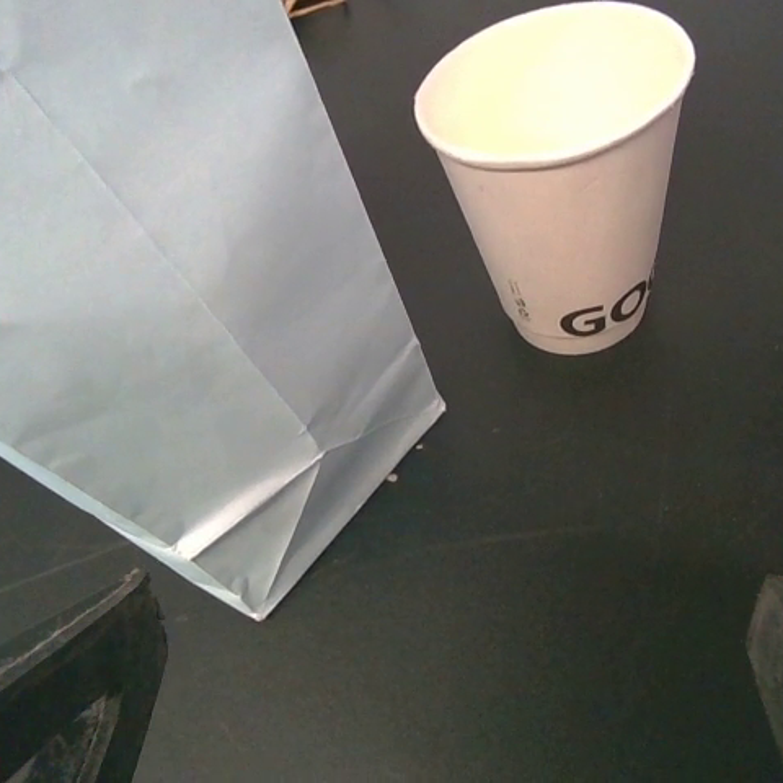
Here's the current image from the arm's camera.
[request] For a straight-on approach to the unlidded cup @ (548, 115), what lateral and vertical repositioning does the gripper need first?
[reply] 36 millimetres to the right and 61 millimetres up
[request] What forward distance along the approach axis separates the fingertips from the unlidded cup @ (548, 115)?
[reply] about 194 millimetres
